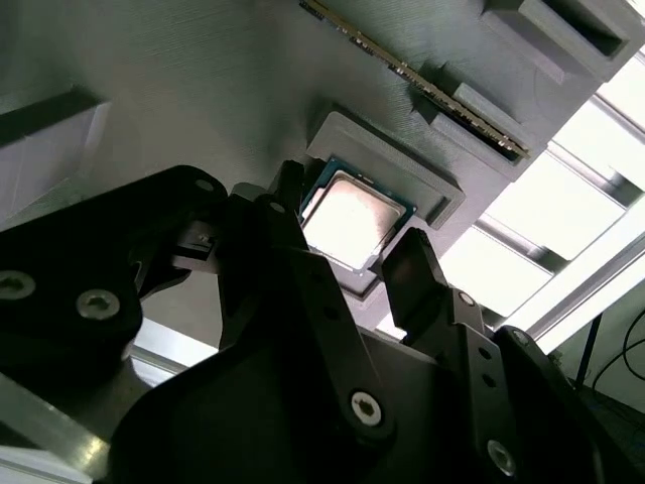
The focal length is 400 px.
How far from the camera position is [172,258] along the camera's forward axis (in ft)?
0.34

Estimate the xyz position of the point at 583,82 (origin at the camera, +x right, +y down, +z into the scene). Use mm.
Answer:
(88, -53, 132)

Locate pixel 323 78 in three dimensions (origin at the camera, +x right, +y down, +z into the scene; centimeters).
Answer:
(0.1, -5.5, 13.4)

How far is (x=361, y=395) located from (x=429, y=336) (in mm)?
51

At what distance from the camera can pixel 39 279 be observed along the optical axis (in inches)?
2.54

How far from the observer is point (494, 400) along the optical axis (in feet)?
0.26

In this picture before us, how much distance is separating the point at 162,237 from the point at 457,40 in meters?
0.11

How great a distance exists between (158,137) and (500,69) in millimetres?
122

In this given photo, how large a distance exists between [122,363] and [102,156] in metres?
0.11

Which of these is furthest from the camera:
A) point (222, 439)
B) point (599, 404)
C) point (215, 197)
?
point (599, 404)

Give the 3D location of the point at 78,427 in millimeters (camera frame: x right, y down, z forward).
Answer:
(-34, 26, 54)

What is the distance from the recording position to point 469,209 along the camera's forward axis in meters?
0.16

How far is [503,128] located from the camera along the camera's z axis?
0.12 m

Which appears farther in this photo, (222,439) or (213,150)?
(213,150)

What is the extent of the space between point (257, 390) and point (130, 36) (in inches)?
4.82

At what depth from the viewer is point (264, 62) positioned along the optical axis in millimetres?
132

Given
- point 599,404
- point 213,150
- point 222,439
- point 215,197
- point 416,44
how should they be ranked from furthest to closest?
point 599,404, point 213,150, point 416,44, point 215,197, point 222,439

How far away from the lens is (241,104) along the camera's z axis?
0.457 feet

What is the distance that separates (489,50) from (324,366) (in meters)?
0.12

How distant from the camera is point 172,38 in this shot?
0.424 ft

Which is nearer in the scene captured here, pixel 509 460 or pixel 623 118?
pixel 509 460

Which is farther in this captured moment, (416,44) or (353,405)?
(416,44)

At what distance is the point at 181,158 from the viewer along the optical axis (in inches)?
5.92
